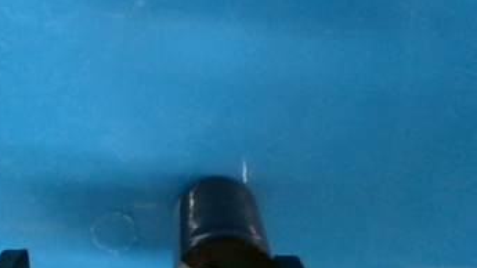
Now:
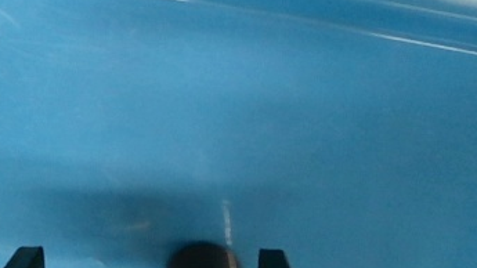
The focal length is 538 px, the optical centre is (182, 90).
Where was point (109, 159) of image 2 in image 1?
[140, 108]
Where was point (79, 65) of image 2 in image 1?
[109, 8]
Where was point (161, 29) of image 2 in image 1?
out of view
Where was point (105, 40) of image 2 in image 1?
out of view
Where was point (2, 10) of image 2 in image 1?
out of view
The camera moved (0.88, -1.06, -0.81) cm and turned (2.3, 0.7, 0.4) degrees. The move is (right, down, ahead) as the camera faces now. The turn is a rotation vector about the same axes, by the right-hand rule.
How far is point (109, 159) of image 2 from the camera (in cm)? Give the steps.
Same point in image 1: (140, 108)
Lens distortion: small
Corrected for the turn = (140, 108) rotated by (-2.3, -0.7, -0.4) degrees = (133, 130)
Shift in y = 130 - 159 = -29 px
Pixels from centre = 130 - 90 = 40 px
Depth = (focal length × move down - pixels from centre × move ahead) / shift = (538 × (-1.06) - 40 × (-0.81)) / (-29) = (-570.28 - (-32.4)) / (-29) = -537.88 / (-29) = 18.5 cm
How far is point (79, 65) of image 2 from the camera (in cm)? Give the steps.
Same point in image 1: (109, 8)
Lens distortion: small
Corrected for the turn = (109, 8) rotated by (-2.3, -0.7, -0.4) degrees = (102, 30)
Shift in y = 30 - 65 = -35 px
Pixels from centre = 30 - 90 = -60 px
Depth = (focal length × move down - pixels from centre × move ahead) / shift = (538 × (-1.06) - (-60) × (-0.81)) / (-35) = (-570.28 - 48.6) / (-35) = -618.88 / (-35) = 17.7 cm
